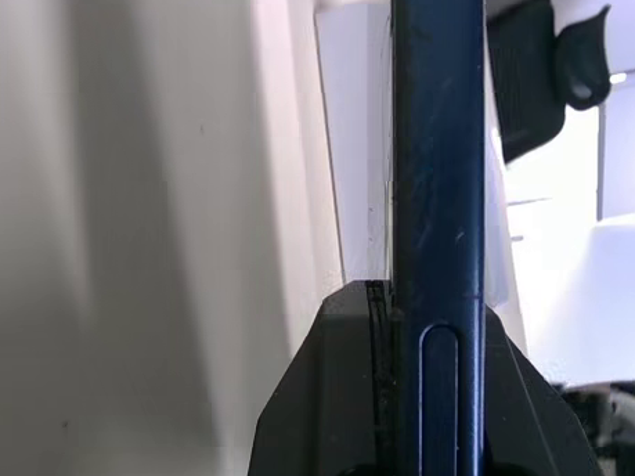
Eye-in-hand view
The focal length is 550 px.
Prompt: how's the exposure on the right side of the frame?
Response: very bright, blown out

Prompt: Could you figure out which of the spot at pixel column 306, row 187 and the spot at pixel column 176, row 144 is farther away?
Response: the spot at pixel column 306, row 187

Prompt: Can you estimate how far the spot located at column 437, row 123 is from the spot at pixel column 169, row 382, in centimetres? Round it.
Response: 8 cm

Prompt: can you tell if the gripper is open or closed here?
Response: Not clearly, the dark blue bar and black part in front don't show whether there's a gap between jaws.

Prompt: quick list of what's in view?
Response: dark blue glossy bar, black angular part, pale flat surface, black object at upper right, dark clutter at lower right

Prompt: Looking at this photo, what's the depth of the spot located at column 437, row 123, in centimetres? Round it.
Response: 6 cm

